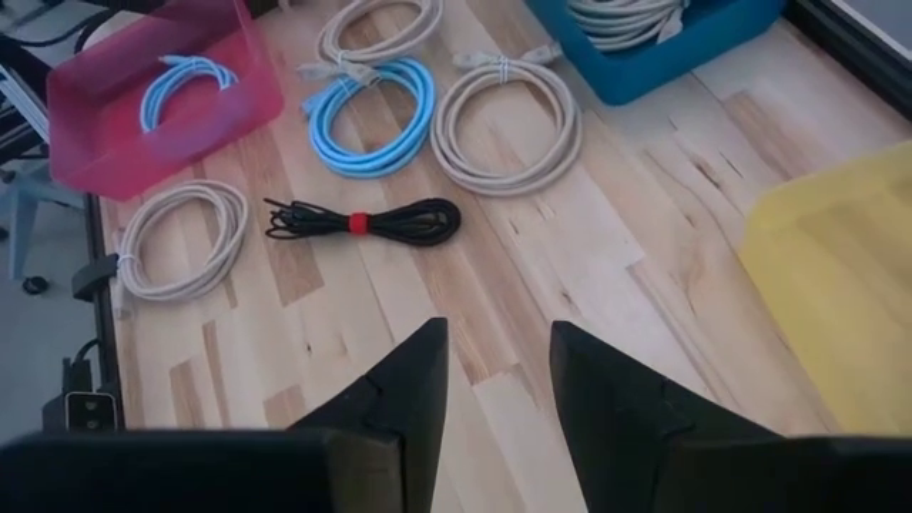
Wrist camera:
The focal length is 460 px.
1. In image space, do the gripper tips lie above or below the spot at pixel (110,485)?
above
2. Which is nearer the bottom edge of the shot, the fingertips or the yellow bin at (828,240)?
the fingertips
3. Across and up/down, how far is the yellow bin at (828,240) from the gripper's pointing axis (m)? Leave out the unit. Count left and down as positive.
-0.268, 0.051
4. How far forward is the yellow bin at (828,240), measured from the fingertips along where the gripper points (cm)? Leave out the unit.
23.1
